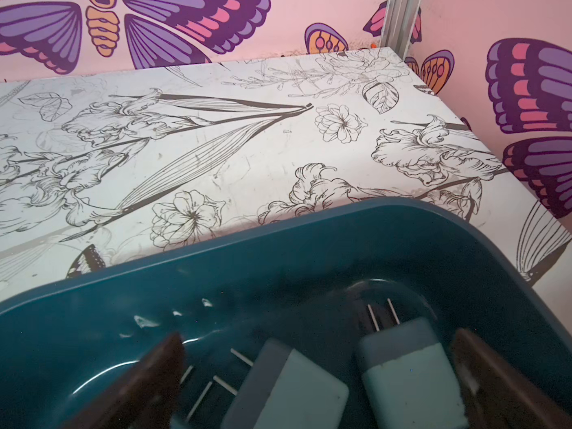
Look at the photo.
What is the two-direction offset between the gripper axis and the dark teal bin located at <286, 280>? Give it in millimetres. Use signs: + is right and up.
-21, -29

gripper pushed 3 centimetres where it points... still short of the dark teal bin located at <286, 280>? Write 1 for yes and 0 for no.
1

